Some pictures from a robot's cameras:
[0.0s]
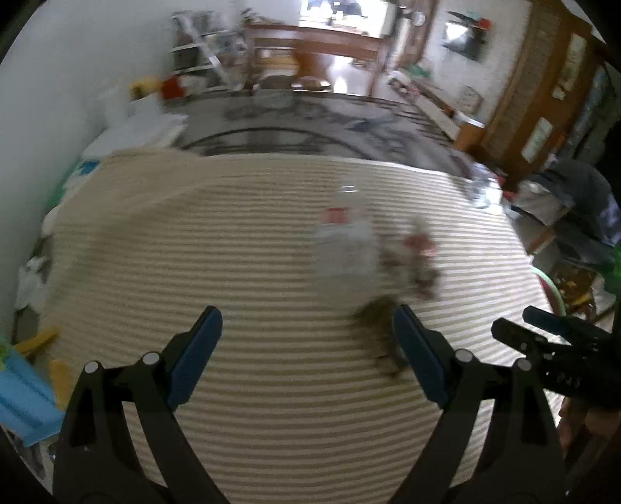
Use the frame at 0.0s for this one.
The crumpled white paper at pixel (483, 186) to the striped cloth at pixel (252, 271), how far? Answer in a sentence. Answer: The direct distance between the crumpled white paper at pixel (483, 186) and the striped cloth at pixel (252, 271) works out to 386 mm.
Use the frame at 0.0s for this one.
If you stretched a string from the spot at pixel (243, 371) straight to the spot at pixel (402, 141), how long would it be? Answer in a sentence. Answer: The spot at pixel (243, 371) and the spot at pixel (402, 141) sit about 503 mm from each other.
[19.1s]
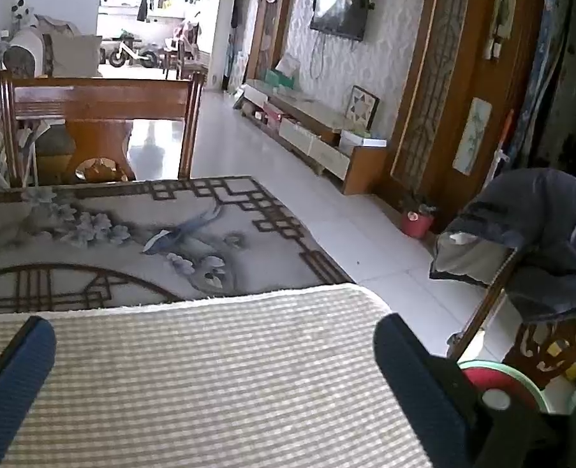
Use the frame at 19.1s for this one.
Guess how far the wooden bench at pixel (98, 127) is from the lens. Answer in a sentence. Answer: Looking through the camera, the wooden bench at pixel (98, 127) is about 699 mm away.
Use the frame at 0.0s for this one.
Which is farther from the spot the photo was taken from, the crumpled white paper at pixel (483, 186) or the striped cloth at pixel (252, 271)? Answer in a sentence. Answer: Of the crumpled white paper at pixel (483, 186) and the striped cloth at pixel (252, 271), the more remote from the camera is the crumpled white paper.
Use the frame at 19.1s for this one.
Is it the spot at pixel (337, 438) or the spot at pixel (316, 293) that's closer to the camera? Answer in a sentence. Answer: Comparing the spot at pixel (337, 438) with the spot at pixel (316, 293), the nearer to the camera is the spot at pixel (337, 438).
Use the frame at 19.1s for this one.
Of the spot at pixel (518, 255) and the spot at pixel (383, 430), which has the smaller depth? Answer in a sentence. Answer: Looking at the spot at pixel (518, 255) and the spot at pixel (383, 430), the camera sits closer to the spot at pixel (383, 430).
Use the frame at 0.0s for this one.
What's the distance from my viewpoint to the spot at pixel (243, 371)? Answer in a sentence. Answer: The camera depth at the spot at pixel (243, 371) is 184 mm.
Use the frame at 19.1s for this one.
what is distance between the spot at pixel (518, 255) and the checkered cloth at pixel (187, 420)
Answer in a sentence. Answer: A straight line from the spot at pixel (518, 255) to the checkered cloth at pixel (187, 420) would be 719 mm long.
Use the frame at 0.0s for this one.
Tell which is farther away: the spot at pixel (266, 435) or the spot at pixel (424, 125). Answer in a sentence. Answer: Depth comparison of the spot at pixel (266, 435) and the spot at pixel (424, 125): the farther is the spot at pixel (424, 125).
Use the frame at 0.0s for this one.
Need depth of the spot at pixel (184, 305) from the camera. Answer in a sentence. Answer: From where the picture was taken, the spot at pixel (184, 305) is about 210 mm away.
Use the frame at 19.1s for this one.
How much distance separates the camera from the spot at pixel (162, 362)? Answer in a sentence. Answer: Relative to the camera, the spot at pixel (162, 362) sits at a depth of 396 mm.
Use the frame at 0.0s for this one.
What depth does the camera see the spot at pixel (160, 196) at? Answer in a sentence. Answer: The distance between the lens and the spot at pixel (160, 196) is 270 mm.
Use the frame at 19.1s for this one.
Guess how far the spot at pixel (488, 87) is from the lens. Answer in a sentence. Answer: The image puts the spot at pixel (488, 87) at a depth of 2106 mm.
